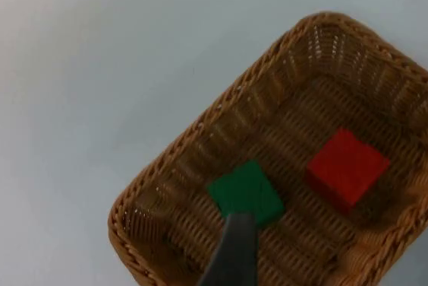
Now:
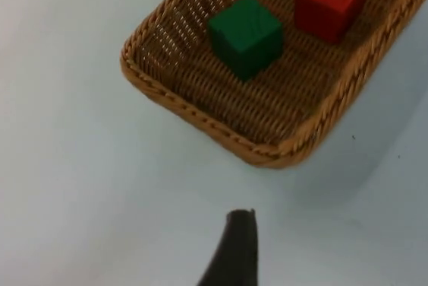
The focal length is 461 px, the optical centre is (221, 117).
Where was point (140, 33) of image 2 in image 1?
[134, 188]
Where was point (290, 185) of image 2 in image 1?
out of view
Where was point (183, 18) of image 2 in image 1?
[184, 165]
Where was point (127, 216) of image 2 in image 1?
out of view
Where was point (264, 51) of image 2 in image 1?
[263, 224]
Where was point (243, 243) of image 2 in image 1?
on the gripper
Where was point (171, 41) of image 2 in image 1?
[169, 188]
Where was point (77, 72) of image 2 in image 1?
[73, 189]
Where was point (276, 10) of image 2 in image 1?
[287, 155]
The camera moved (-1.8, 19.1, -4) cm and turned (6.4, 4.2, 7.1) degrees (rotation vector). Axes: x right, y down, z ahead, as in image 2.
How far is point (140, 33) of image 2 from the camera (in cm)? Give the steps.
Match in image 1: (134, 188)
Lens distortion: small
With the camera's turn undone = (134, 188) rotated by (-6.4, -4.2, -7.1) degrees = (109, 256)
Disparity in y = 256 - 33 = 223 px
Pixels from centre = 256 - 117 = 139 px
Depth = (focal length * move down - pixels from centre * move ahead) / disparity = (461 * 19.1 - 139 * (-4)) / 223 = (8805.1 - (-556)) / 223 = 9361.1 / 223 = 42.0 cm
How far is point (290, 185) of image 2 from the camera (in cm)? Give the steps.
Match in image 1: out of view, so can't triangulate
Depth by eye: about 40.8 cm
